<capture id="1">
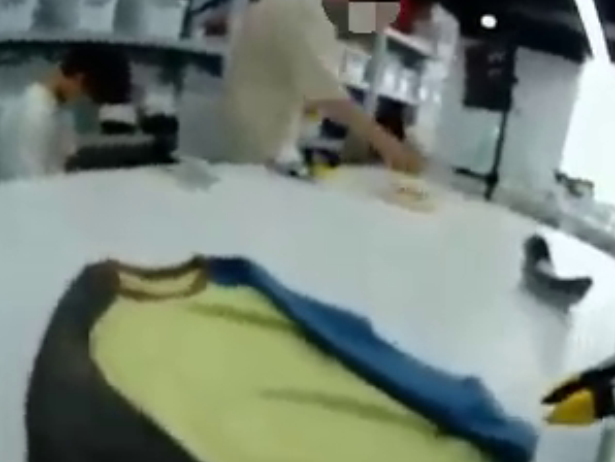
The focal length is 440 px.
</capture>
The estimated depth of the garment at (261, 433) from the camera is 243 mm.
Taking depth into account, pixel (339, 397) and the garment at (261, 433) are 61 mm apart.
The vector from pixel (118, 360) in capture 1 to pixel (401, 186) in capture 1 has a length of 592 mm.
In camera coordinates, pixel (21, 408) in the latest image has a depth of 245 mm.
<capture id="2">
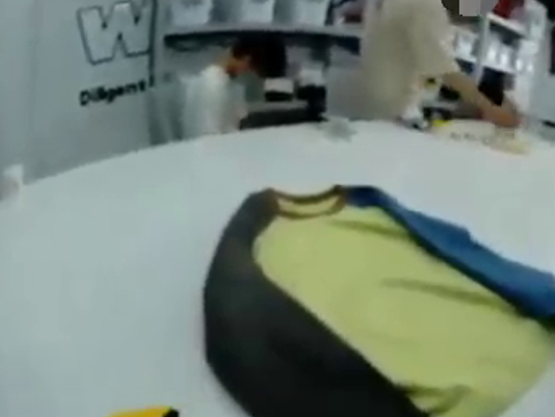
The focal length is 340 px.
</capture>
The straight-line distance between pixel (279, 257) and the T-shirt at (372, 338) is 170 mm.
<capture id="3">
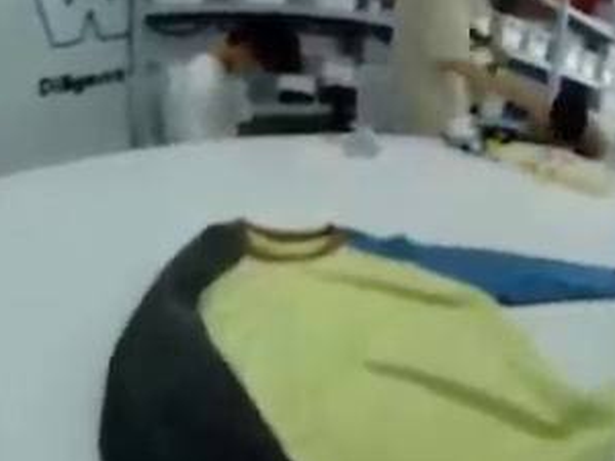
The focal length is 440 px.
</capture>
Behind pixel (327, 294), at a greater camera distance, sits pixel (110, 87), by 1970 mm.
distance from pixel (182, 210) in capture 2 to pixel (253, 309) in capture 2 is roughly 343 mm
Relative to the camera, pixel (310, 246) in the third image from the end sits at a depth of 514 mm.
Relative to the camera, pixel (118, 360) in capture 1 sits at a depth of 301 mm.
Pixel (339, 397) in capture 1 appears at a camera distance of 277 mm.
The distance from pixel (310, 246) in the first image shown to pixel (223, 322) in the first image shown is 185 mm.
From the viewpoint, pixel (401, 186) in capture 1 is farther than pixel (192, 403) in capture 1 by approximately 509 mm.
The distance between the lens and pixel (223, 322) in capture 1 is 353 mm.
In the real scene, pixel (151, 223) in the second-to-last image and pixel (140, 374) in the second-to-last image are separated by 322 mm, point to point.
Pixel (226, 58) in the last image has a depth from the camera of 1473 mm.
